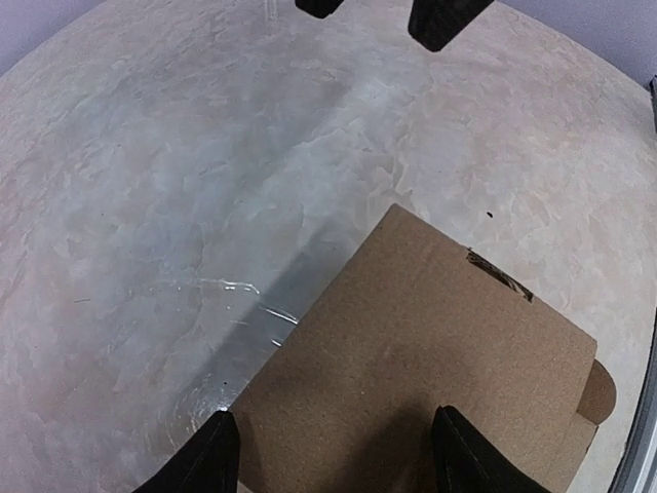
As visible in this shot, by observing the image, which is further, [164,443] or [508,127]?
[508,127]

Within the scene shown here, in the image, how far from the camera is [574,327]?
0.370 feet

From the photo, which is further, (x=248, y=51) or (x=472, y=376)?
(x=248, y=51)

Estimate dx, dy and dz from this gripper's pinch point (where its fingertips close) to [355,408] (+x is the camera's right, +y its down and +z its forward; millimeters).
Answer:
(6, -3, 5)

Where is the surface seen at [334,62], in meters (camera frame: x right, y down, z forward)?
(0.004, -0.154, 0.276)

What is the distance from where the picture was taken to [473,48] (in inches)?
11.94

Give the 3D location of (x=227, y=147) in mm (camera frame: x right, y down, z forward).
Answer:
(-68, -66, 228)

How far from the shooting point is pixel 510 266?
195mm

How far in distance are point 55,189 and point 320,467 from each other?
0.832 ft

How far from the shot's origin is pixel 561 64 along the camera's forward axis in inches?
12.29

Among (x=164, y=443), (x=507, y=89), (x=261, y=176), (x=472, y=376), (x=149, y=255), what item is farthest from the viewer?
(x=507, y=89)

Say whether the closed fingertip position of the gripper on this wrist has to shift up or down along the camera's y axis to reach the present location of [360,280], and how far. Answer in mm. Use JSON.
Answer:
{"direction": "up", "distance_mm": 40}

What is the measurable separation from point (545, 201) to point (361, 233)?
134mm

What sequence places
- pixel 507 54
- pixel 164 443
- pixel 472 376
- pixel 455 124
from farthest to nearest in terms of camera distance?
pixel 507 54 > pixel 455 124 > pixel 164 443 > pixel 472 376

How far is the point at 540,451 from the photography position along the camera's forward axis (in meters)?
0.09

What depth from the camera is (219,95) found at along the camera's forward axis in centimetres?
25.3

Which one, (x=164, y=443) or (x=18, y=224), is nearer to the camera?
(x=164, y=443)

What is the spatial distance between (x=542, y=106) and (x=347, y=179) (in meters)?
0.20

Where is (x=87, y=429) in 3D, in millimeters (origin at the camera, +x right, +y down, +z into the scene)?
(-126, 95, 143)

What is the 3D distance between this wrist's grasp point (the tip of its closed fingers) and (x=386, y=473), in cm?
2.2

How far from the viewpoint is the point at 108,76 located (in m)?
0.27

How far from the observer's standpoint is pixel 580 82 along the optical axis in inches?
11.75

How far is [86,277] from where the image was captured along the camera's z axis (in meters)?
0.18

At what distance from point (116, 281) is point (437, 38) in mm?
195

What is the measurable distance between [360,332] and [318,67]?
0.24 m

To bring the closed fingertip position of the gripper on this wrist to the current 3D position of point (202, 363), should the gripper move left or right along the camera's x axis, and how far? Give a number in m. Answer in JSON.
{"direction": "left", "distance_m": 0.064}

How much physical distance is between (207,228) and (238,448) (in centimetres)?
13.4
